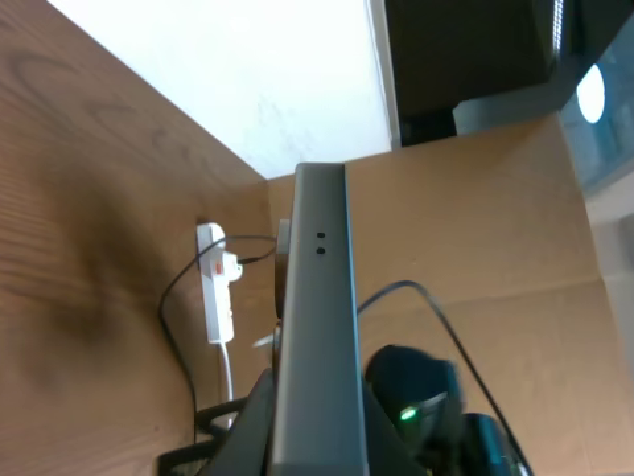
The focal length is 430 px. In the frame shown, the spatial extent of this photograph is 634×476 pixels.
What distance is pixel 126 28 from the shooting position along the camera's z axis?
1.850ft

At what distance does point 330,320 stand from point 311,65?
70.1 cm

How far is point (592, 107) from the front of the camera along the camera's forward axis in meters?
3.471

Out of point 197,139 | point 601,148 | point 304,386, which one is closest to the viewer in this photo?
point 304,386

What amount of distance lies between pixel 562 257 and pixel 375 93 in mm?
592

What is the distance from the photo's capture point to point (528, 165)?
1054 mm

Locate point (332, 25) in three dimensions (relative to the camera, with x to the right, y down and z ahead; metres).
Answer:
(0.022, -0.311, 0.627)

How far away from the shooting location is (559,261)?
1002mm

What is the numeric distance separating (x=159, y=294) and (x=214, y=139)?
421 millimetres

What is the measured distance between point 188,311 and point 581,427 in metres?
0.885

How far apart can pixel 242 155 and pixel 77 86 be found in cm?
53.1

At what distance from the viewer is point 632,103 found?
3159 millimetres

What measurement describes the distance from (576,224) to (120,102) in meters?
0.993

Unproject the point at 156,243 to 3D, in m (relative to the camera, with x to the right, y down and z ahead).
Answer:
(-0.235, 0.009, 0.632)

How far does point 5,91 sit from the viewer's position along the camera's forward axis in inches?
16.42

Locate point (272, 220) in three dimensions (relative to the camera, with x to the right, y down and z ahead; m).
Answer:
(-0.124, -0.050, 1.218)

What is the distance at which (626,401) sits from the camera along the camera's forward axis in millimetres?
921

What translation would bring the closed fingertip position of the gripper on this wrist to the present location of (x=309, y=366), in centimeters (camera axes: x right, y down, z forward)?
(-0.2, -1.1, -2.0)

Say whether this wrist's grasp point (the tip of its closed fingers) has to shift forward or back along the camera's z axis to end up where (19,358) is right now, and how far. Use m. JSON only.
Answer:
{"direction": "forward", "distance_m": 0.286}

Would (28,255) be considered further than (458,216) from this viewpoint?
No

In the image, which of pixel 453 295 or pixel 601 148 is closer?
pixel 453 295

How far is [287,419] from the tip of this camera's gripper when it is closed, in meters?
0.029

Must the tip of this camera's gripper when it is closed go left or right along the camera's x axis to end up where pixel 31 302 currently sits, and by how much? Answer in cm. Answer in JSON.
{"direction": "left", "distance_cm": 26.9}

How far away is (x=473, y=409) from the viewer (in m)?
0.988

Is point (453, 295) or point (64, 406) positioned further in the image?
point (453, 295)

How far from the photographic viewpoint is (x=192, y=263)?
0.711 meters

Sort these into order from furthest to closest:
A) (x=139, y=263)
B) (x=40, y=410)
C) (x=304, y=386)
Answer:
(x=139, y=263) > (x=40, y=410) > (x=304, y=386)
